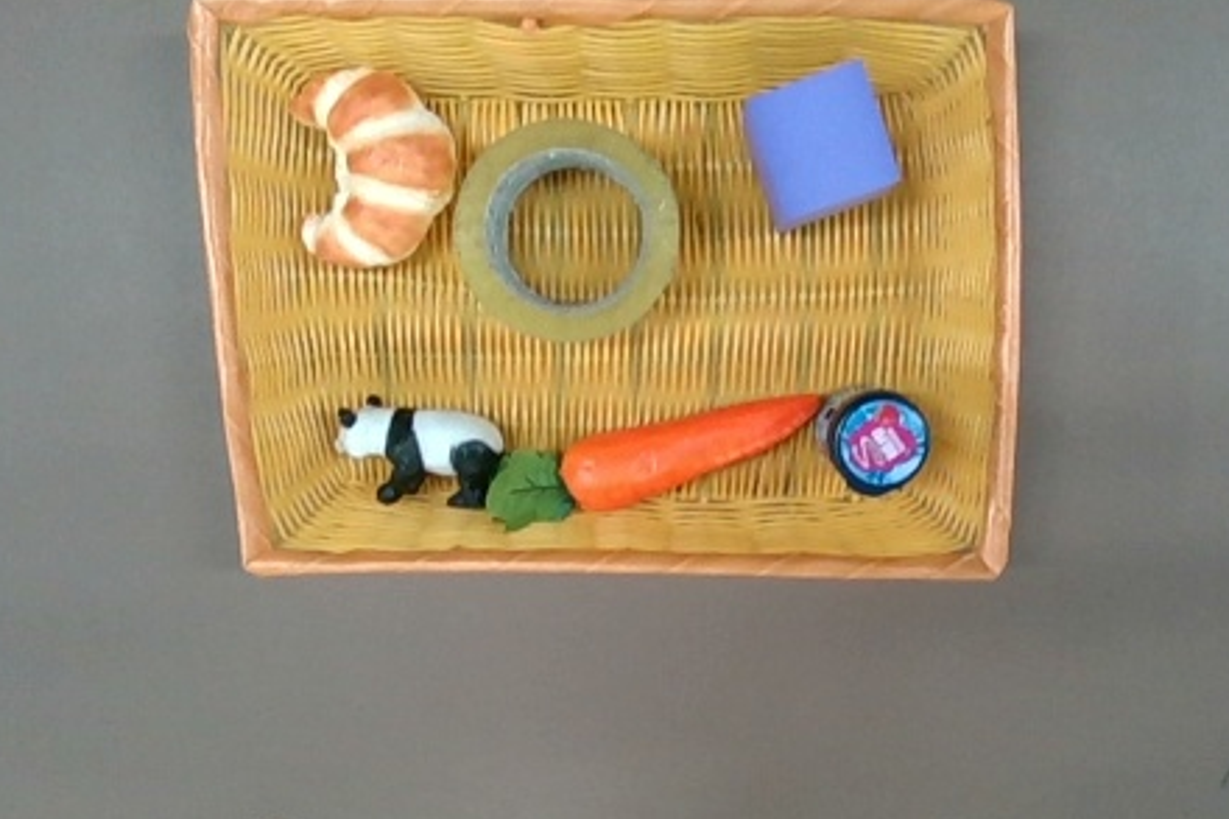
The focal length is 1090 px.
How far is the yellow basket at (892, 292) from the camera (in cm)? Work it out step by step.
Real span: about 39.9 cm
Opposite edges: (210, 286), (1018, 286)
Span in the image = 1018 - 210 = 808 px
Depth = focal length * real span / span in the image = 1090 * 39.9 / 808 = 53.8 cm
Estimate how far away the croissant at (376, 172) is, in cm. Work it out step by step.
Real span: about 9.6 cm
Opposite edges: (367, 70), (385, 265)
Span in the image = sqrt((385 - 367)^2 + (265 - 70)^2) = 196 px
Depth = focal length * real span / span in the image = 1090 * 9.6 / 196 = 53.4 cm
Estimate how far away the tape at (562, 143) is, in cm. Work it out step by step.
Real span: about 11.3 cm
Opposite edges: (453, 230), (677, 230)
Span in the image = 677 - 453 = 224 px
Depth = focal length * real span / span in the image = 1090 * 11.3 / 224 = 55.0 cm
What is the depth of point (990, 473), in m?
0.55
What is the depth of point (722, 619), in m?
0.63
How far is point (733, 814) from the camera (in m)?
0.65
